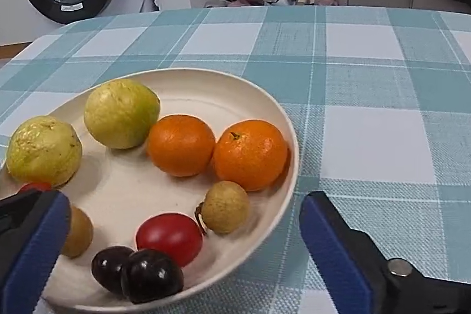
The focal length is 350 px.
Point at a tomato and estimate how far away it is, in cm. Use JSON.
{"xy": [170, 234], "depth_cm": 15.1}
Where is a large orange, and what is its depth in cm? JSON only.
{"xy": [179, 142], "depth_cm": 19.6}
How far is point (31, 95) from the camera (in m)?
0.356
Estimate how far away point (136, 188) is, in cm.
21.3
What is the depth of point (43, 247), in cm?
8.9
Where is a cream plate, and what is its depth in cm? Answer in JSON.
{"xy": [117, 187], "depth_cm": 21.6}
